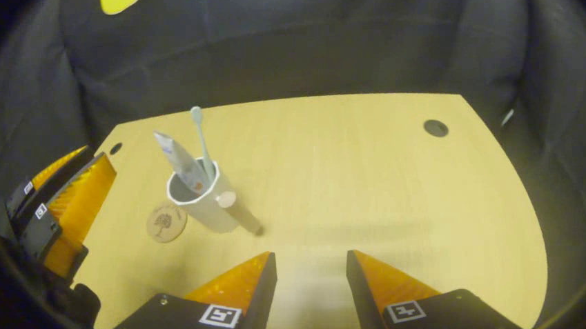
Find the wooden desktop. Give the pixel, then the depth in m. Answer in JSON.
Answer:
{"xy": [362, 179], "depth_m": 0.340}

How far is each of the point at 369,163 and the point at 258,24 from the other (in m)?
0.435

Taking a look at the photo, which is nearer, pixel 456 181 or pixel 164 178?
pixel 456 181

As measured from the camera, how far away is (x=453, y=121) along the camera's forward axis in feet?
1.281

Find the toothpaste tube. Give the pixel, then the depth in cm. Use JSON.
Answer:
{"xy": [179, 162], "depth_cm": 24.3}

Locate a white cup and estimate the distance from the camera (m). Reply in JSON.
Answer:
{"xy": [203, 203], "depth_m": 0.245}

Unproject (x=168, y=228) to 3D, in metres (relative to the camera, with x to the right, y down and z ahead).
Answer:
(-0.219, 0.127, 0.327)

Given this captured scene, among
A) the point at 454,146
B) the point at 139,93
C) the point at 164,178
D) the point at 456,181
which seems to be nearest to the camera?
the point at 456,181

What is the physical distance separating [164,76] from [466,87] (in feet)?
2.999

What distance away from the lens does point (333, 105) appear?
502mm

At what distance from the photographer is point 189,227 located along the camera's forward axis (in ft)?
1.080

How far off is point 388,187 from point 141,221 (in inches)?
17.79

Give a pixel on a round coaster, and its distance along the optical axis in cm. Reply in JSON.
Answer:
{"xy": [166, 223], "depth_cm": 33.4}

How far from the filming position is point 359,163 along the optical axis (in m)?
0.365

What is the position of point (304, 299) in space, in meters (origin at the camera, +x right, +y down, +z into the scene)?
(0.010, 0.191, 0.227)

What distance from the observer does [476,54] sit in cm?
37.6

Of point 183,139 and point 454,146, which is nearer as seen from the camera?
point 454,146

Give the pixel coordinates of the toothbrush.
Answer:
(197, 121)

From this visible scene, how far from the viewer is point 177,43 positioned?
18.06 inches

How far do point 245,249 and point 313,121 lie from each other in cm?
32.3

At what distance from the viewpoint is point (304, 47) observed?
465 millimetres

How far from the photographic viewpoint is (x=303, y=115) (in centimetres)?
49.4
